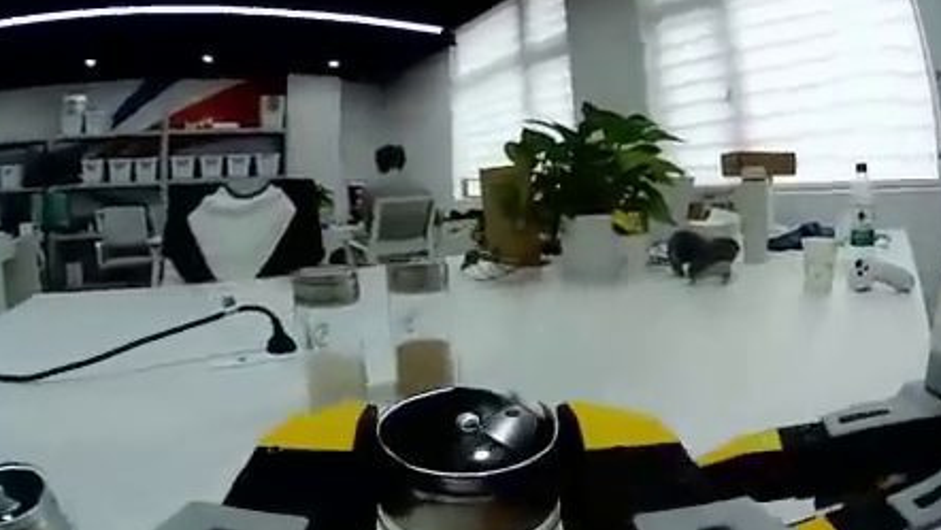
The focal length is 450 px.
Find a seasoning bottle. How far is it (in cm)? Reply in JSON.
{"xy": [418, 286], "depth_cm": 36.6}
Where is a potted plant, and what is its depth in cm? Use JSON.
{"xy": [601, 169], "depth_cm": 84.9}
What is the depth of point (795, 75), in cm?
175.5
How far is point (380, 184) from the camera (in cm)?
291.6
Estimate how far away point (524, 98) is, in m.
3.562
